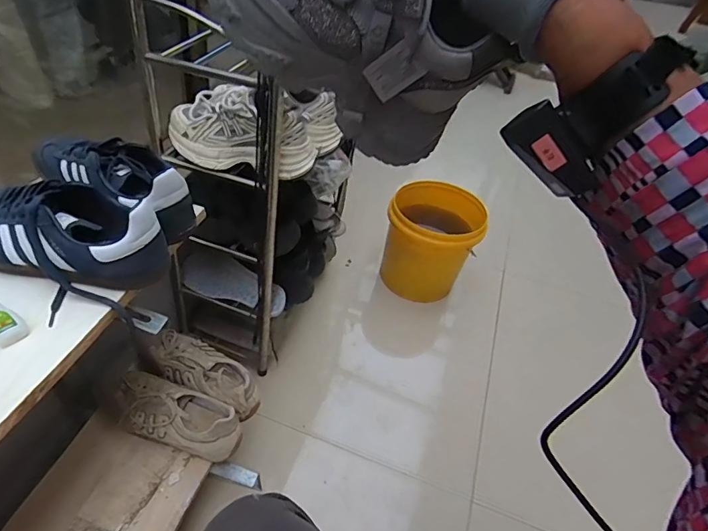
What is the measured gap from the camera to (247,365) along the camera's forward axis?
1.080m

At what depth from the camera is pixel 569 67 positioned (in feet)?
1.084

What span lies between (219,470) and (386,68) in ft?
2.250

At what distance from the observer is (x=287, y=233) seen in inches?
34.08

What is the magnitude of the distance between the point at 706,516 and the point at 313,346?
1.017 meters

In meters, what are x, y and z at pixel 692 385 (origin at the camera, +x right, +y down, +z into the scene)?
(0.212, 0.078, 0.318)

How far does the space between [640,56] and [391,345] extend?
132.5 centimetres

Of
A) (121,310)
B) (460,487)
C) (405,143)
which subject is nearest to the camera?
(405,143)

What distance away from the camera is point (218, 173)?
0.769 m

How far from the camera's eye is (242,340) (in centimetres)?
109.5

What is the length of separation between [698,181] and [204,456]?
734 mm

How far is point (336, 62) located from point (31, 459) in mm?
771

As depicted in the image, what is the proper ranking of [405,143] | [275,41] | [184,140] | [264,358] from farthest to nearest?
[264,358]
[184,140]
[405,143]
[275,41]

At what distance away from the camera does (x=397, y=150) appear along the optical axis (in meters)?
0.438

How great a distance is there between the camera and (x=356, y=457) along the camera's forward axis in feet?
3.202

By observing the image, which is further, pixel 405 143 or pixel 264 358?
pixel 264 358

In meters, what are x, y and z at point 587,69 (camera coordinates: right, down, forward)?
(0.141, -0.120, 0.321)

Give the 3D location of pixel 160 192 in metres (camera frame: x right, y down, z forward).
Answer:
(-0.225, -0.084, 0.516)

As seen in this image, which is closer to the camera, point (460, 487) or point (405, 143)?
point (405, 143)

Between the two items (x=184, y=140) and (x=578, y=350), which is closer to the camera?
(x=184, y=140)

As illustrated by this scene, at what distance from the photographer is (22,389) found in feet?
1.304

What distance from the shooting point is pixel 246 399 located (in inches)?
29.60

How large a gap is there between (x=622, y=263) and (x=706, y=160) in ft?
0.283
